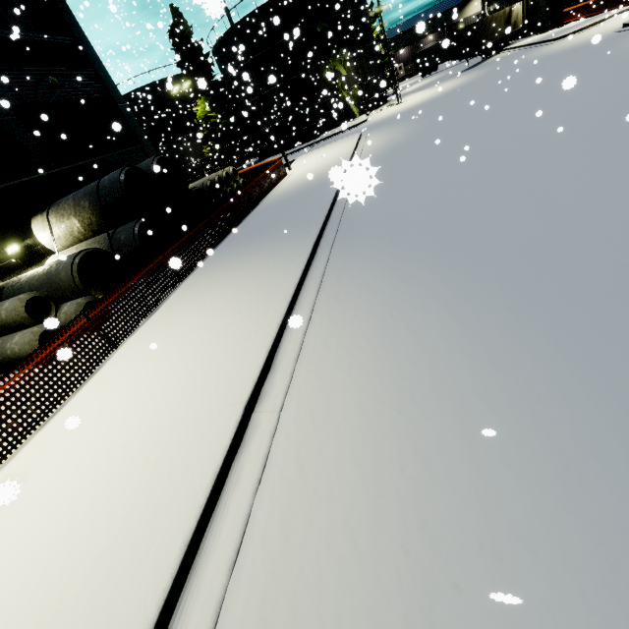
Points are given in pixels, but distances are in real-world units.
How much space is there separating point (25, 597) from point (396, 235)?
25.3 feet

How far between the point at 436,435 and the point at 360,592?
143 cm

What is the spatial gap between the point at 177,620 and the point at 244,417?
6.17 feet

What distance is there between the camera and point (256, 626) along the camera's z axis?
2.40 metres

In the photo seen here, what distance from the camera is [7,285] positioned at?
37.9 feet

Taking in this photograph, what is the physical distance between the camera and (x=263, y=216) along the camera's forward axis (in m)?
12.7

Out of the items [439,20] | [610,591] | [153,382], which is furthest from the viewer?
[439,20]

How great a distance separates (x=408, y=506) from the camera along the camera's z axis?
8.78ft

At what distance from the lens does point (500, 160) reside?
8461 mm

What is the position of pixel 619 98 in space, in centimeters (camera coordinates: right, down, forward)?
(860, -608, 887)

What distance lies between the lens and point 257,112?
120 ft

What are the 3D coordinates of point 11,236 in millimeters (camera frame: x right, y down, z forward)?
(-13113, -3379, 13602)

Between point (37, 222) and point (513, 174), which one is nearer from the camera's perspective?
point (513, 174)

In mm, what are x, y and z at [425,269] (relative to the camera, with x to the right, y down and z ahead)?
(1946, -787, 5535)

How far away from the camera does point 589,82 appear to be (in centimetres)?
1154

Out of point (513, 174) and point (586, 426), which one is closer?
point (586, 426)

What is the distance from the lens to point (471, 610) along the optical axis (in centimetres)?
205

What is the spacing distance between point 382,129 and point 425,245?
19932 mm

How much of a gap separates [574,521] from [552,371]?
55.6 inches

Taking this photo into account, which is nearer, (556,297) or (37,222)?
(556,297)

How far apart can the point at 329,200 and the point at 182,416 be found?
8.48 m

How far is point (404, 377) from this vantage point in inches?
149

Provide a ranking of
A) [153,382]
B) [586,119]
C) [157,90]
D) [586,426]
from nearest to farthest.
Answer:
1. [586,426]
2. [153,382]
3. [586,119]
4. [157,90]
